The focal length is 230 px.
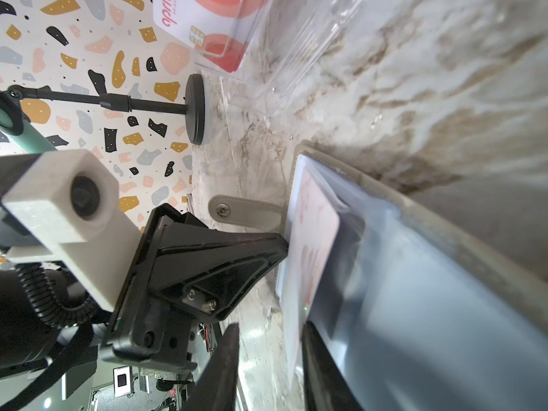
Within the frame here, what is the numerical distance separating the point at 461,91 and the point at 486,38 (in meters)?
0.012

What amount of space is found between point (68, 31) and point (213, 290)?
54.3 cm

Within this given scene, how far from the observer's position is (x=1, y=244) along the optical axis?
0.100m

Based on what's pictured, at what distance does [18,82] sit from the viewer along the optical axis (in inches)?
16.28

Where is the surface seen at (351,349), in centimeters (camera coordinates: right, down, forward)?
(2.9, 5.0, 8.6)

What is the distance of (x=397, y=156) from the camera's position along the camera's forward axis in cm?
8.5

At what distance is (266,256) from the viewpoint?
5.48 inches

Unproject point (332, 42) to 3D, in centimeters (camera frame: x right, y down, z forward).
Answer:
(2.8, -7.3, 11.0)

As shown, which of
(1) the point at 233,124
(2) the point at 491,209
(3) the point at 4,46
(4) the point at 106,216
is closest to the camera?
(2) the point at 491,209

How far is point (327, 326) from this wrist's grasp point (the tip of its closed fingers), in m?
0.023

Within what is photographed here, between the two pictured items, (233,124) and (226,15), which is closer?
(226,15)

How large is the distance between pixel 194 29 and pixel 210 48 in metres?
0.012

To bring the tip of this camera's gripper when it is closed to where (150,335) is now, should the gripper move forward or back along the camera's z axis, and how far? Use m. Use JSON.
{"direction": "forward", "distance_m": 0.032}

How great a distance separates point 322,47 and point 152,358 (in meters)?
0.181

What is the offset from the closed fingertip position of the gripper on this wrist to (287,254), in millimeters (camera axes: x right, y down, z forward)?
(9, -23, 43)

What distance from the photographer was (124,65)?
1.515ft

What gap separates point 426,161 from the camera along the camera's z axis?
7.6cm

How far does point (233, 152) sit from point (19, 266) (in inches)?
7.23

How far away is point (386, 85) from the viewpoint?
0.285 ft

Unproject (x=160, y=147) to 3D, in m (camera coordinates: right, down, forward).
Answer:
(-0.280, -0.134, 0.563)

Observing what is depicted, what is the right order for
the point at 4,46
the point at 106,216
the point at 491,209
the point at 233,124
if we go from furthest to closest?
the point at 4,46, the point at 233,124, the point at 106,216, the point at 491,209

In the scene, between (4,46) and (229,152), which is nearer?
(229,152)

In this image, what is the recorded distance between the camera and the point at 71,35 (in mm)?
412

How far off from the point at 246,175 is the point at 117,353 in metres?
0.154

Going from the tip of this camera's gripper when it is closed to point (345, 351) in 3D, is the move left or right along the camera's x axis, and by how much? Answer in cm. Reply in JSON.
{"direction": "right", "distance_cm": 2.8}

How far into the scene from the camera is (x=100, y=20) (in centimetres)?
41.8
